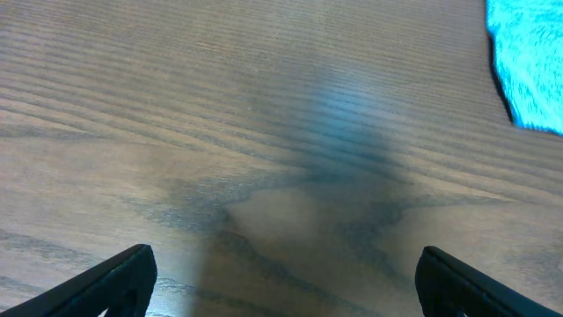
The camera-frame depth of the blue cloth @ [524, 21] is 23.4 cm.
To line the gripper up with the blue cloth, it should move 20.0 cm right and 7.1 cm up.
